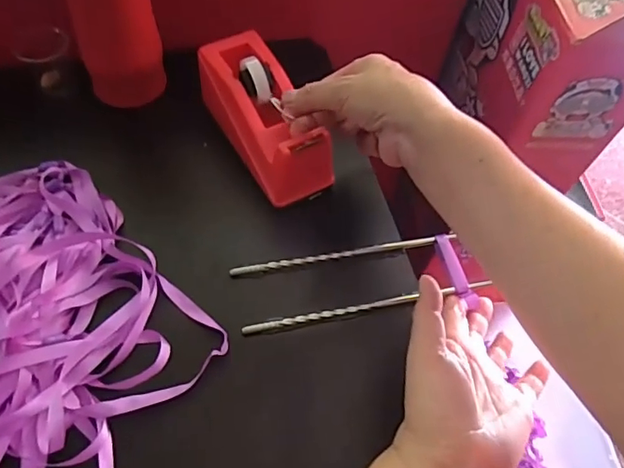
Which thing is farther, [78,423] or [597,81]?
[597,81]

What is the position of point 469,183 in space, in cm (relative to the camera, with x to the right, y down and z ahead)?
(9.5, -3.1, 32.2)

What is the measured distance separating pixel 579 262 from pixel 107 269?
31.8 cm

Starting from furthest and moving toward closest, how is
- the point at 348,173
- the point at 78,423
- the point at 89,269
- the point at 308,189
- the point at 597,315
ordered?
the point at 348,173
the point at 308,189
the point at 89,269
the point at 78,423
the point at 597,315

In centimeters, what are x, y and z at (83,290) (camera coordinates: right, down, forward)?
(-17.0, 4.2, 37.5)

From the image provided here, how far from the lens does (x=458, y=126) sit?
0.321 metres

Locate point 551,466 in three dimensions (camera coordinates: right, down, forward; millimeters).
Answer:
(360, 351, 806)

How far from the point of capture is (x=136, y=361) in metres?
0.371

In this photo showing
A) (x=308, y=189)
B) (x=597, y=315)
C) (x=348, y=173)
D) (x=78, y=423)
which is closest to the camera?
(x=597, y=315)

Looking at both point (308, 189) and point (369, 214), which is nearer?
point (308, 189)

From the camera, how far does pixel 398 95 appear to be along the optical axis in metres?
0.339

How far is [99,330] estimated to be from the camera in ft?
1.175

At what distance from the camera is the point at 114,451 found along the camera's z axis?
330 mm

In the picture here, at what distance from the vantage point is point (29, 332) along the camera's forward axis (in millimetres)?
347

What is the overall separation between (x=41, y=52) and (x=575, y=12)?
478 mm

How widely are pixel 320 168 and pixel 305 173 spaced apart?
1.3cm

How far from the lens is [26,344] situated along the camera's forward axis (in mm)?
341

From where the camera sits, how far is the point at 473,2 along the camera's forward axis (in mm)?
602

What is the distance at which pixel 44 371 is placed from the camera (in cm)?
34.4

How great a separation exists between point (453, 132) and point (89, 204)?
0.290 metres

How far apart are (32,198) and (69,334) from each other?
13.3cm

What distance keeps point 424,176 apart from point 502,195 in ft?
0.181

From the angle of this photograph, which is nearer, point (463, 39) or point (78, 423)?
point (78, 423)
